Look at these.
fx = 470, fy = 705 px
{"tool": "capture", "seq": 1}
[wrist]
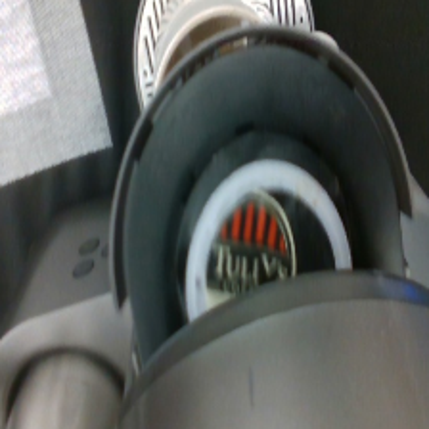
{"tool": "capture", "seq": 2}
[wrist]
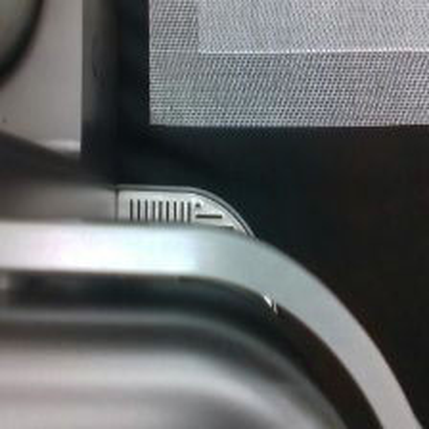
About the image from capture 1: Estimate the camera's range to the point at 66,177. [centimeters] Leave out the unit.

43.6

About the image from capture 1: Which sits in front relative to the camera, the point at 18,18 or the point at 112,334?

point at 112,334

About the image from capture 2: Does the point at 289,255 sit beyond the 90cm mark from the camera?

No

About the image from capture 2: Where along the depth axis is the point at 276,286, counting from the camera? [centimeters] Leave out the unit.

10.1

